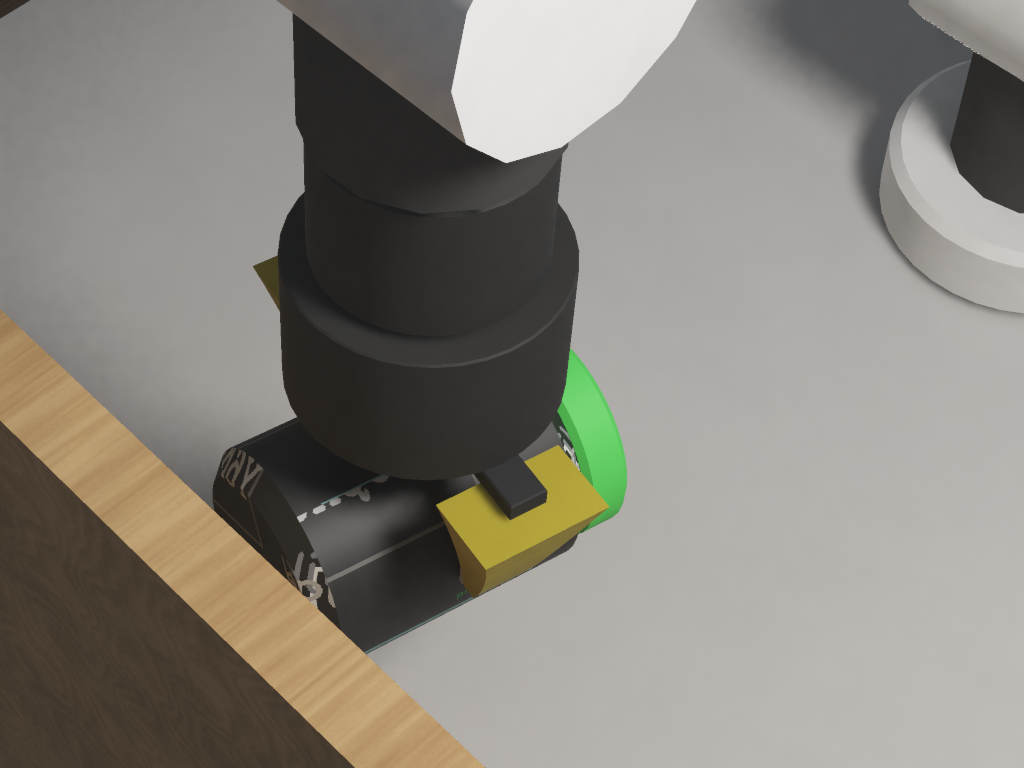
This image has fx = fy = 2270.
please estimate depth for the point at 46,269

Roughly 89.3 cm.

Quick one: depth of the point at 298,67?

Its depth is about 51.8 cm.

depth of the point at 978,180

The point at 978,180 sits about 87.2 cm away.

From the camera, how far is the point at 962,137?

Its depth is about 87.2 cm.

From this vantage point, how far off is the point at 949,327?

Depth: 88.1 cm.

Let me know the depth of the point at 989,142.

It's roughly 85.4 cm from the lens.

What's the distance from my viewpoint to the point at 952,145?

Roughly 88.7 cm.

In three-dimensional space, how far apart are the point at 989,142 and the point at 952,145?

Roughly 3.3 cm.

